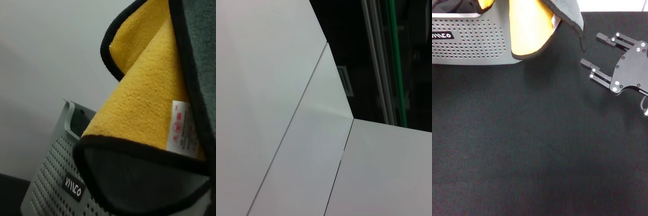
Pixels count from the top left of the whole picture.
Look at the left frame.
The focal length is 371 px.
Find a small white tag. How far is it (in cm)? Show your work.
Location: (181, 127)
Endpoints: (182, 154), (189, 103)
Size in pixels = √((189 − 182)² + (154 − 103)²) = 51 px
Physical size ≈ 2.7 cm
Distance from the camera = focal length × physical size ÷ size in pixels = 371 × 2.7 ÷ 51 = 19.6 cm
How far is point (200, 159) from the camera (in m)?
0.196
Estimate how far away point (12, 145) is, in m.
0.720
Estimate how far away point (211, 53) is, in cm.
20.8
